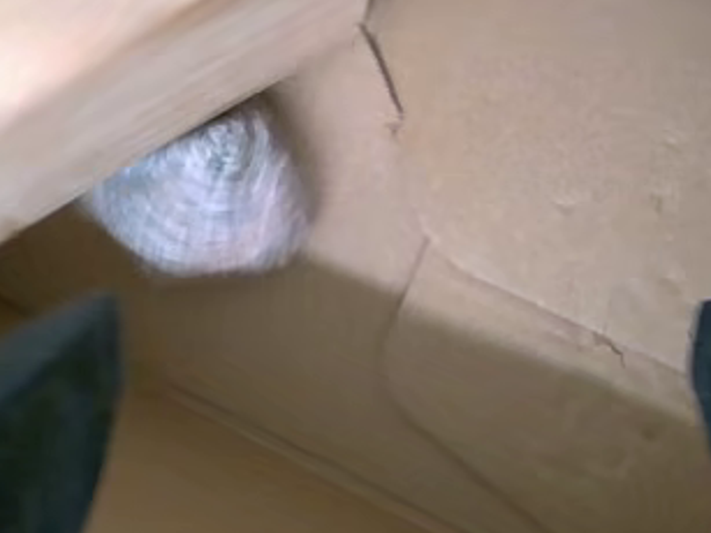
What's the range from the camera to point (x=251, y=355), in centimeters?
26.5 cm

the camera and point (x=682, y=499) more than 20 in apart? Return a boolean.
False

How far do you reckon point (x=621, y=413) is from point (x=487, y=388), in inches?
1.4 in

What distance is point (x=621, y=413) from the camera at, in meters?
0.238 m

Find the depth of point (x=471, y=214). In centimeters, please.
24.1 cm

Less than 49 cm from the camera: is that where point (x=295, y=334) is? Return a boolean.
True

